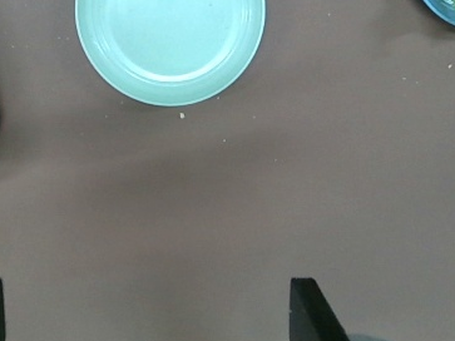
The axial distance from the jaws to the mint-green plate at x=169, y=8 is 14.7 inches.
To face the mint-green plate at x=169, y=8 head-on, the arm should shift in its camera frame up.
